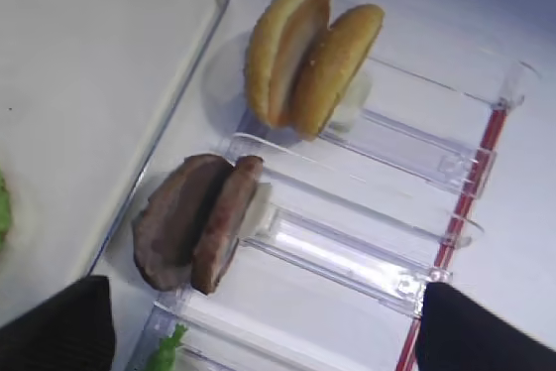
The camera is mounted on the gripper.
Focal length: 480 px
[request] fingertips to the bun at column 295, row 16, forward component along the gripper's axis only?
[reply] About 20.1 centimeters.
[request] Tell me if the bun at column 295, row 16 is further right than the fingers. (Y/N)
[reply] Y
